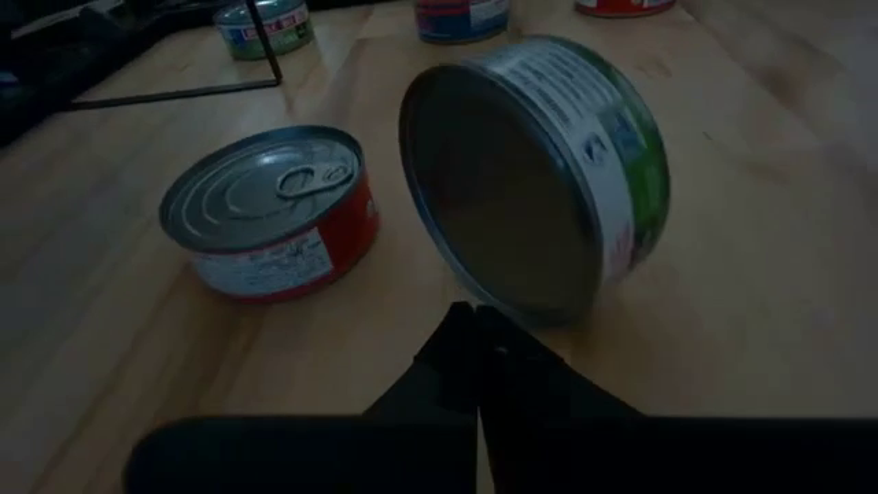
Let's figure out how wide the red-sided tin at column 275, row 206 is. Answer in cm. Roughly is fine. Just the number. 7
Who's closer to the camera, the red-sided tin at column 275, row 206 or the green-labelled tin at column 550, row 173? green-labelled tin
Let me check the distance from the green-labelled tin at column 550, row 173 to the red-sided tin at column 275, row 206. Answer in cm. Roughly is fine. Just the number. 12
